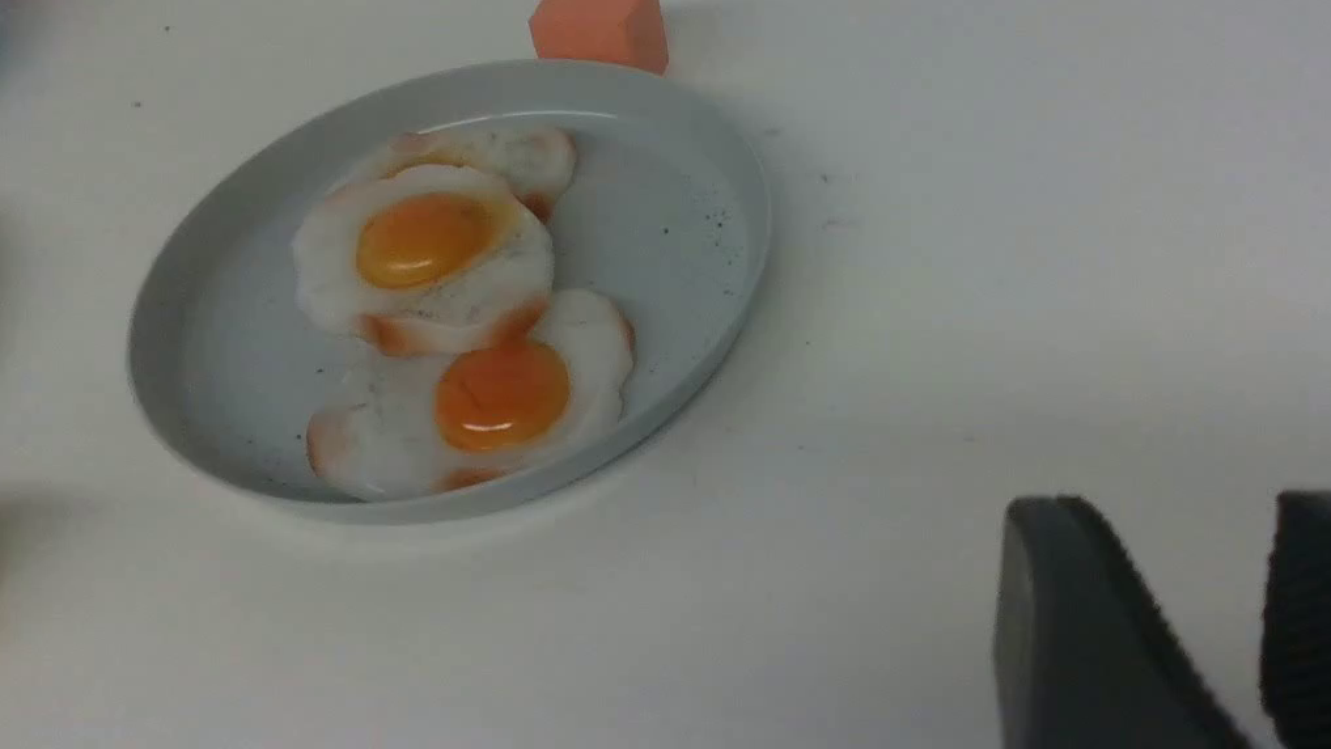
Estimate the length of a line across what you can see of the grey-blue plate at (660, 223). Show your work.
Actual size ≈ 18.0 cm
Opposite edges: (145, 416), (763, 174)
Size in the image = √((763 − 145)² + (416 − 174)²) = 664 px
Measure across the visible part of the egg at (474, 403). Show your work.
Actual size ≈ 8.8 cm
Opposite edges: (309, 461), (633, 349)
Size in the image = √((633 − 309)² + (461 − 349)²) = 343 px
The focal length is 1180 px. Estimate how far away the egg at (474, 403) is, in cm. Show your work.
Depth = focal length × actual size ÷ size in the image = 1180 × 8.8 ÷ 343 = 30.3 cm
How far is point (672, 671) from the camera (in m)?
0.254
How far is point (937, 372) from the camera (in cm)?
30.2
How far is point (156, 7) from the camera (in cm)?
52.0
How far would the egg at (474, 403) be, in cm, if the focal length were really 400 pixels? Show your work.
Depth = focal length × actual size ÷ size in the image = 400 × 8.8 ÷ 343 = 10.3 cm
